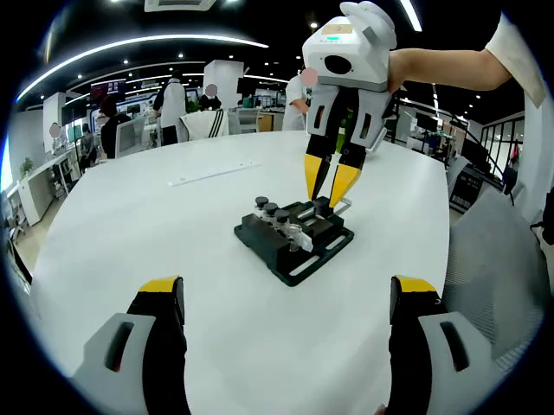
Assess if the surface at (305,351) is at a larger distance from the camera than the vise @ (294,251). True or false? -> false
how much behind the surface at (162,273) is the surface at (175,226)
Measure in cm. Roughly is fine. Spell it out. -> nine centimetres
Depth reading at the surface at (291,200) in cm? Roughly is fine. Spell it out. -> forty centimetres
